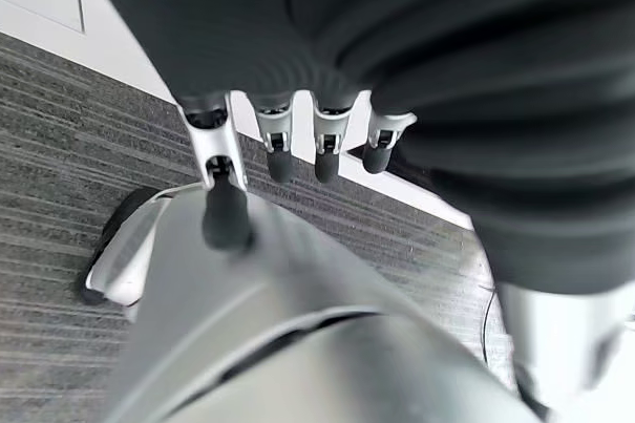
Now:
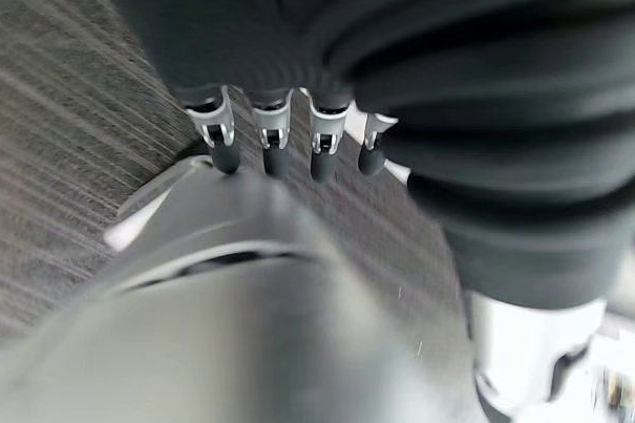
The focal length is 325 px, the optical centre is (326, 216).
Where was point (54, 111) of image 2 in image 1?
out of view
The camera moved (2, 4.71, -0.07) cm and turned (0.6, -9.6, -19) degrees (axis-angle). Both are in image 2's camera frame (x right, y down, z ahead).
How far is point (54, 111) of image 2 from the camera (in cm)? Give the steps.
Same point in image 1: out of view, so can't triangulate
Depth ~ 48.7 cm
